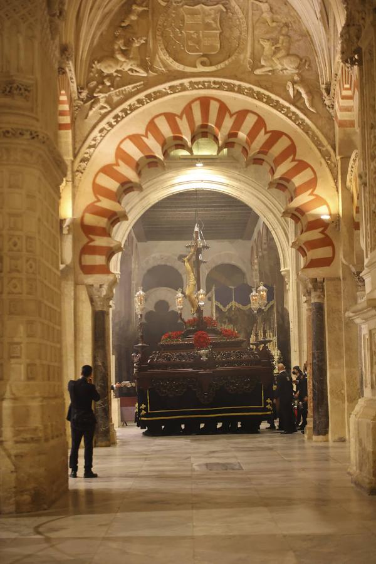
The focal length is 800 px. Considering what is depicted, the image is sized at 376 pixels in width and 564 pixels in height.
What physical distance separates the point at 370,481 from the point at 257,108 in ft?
21.5

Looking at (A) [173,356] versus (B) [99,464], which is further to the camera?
(A) [173,356]

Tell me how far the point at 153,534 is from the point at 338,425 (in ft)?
21.5

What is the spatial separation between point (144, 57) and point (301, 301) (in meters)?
6.54

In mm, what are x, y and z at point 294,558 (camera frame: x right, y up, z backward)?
(530, -1380, -3977)

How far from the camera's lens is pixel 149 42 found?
11086 millimetres

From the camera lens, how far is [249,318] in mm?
25125

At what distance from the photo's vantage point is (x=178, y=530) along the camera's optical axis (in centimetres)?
485

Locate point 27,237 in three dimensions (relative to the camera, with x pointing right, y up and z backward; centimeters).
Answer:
(-121, 34, -602)

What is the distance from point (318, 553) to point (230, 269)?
76.2 ft

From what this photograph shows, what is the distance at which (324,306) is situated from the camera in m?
11.2

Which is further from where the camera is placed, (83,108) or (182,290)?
(182,290)

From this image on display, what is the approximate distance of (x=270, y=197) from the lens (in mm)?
16500

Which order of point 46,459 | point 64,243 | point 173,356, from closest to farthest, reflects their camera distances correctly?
point 46,459 → point 64,243 → point 173,356

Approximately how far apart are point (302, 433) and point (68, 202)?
558 cm

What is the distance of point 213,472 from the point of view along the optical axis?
7.95 m

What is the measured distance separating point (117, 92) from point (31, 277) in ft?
18.8

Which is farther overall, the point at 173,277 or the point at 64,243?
the point at 173,277

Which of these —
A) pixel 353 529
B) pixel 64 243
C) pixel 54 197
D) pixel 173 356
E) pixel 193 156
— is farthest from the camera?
pixel 193 156

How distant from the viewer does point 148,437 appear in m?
13.2

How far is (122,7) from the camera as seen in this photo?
1108cm

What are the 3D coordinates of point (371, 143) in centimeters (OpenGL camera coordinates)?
(150, 113, -650)

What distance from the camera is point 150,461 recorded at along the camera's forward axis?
9156mm
